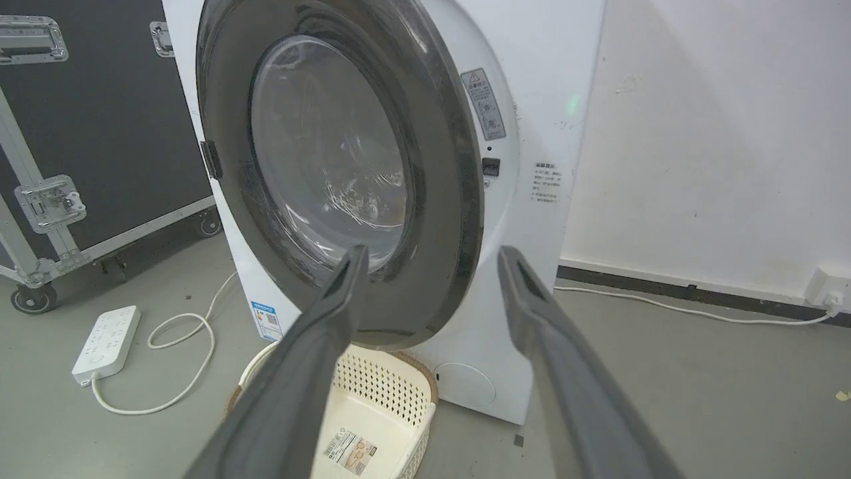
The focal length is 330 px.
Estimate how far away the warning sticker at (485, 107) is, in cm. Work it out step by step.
Real size: about 8.1 cm
Opposite edges: (471, 71), (497, 138)
Size in the image = sqrt((497 - 471)^2 + (138 - 71)^2) = 72 px
Distance = focal length * real size / size in the image = 330 * 8.1 / 72 = 37.1 cm
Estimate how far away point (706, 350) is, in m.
0.735
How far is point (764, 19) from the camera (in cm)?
59.5
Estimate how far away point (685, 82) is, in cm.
69.4
